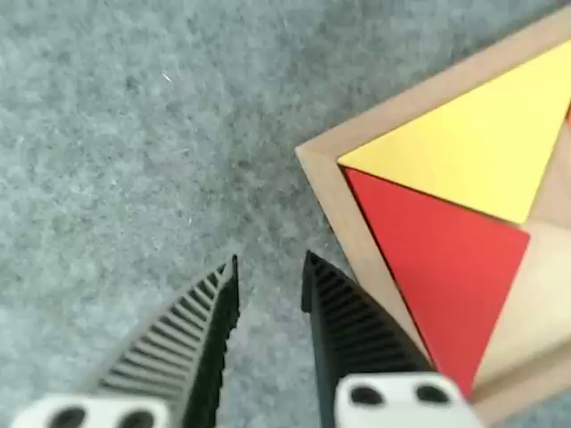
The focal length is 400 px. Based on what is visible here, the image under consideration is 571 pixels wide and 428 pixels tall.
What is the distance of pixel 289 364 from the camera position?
144mm

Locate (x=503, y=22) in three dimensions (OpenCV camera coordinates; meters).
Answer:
(0.077, -0.063, 0.138)

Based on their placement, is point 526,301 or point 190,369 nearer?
point 190,369

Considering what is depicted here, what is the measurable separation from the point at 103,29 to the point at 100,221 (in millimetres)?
62

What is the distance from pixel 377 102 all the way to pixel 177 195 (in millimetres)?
75

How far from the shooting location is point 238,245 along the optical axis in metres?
0.139

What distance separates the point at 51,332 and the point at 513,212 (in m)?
0.160

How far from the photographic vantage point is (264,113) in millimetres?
137

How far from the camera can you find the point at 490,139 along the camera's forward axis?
13.2 cm

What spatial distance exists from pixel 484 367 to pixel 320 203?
0.275ft

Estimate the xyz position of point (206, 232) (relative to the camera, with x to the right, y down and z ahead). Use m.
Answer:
(-0.024, 0.008, 0.138)

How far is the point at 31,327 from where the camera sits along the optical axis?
0.456 feet

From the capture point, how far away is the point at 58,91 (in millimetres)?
132

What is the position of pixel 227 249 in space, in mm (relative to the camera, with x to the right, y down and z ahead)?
(-17, 14, 139)

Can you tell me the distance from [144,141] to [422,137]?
0.300 ft

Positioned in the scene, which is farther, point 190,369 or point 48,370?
point 48,370

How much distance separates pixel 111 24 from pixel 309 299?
107 millimetres

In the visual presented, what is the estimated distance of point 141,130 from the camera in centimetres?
13.5

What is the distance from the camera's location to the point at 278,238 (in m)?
0.139

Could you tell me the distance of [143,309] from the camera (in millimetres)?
140
